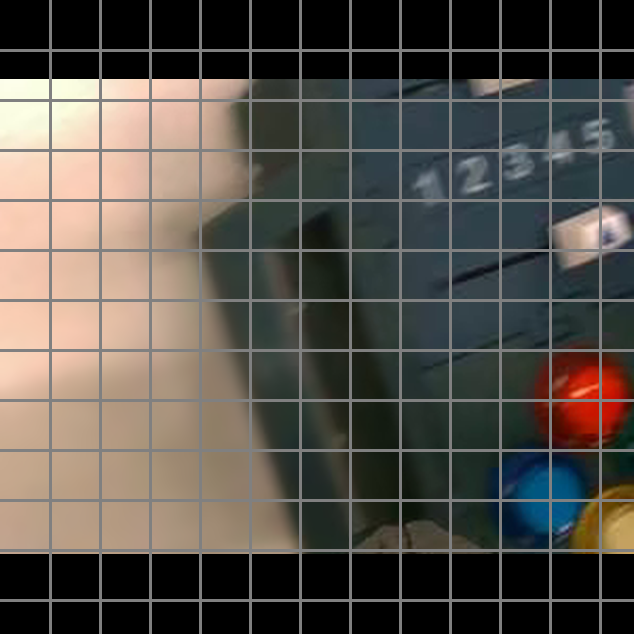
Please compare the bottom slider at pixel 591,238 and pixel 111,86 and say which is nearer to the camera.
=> The bottom slider at pixel 591,238
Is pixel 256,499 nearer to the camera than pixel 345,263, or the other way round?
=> Pixel 345,263
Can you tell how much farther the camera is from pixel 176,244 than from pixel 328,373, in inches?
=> 1.9 in
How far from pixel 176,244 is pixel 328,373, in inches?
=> 3.3 in
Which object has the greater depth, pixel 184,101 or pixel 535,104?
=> Pixel 184,101
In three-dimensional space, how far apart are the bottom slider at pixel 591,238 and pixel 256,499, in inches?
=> 6.1 in
